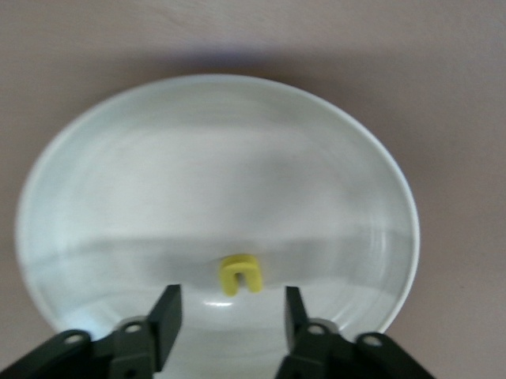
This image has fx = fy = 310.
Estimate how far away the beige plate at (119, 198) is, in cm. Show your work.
Actual size ≈ 18.9 cm
Edges: (16, 227), (418, 227)
Apparent size = 418 - 16 = 402 px
Depth = focal length · actual size / apparent size = 310 · 18.9 / 402 = 14.6 cm
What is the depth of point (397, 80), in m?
0.143
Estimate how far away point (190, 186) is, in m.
0.159
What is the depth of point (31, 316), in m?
0.200
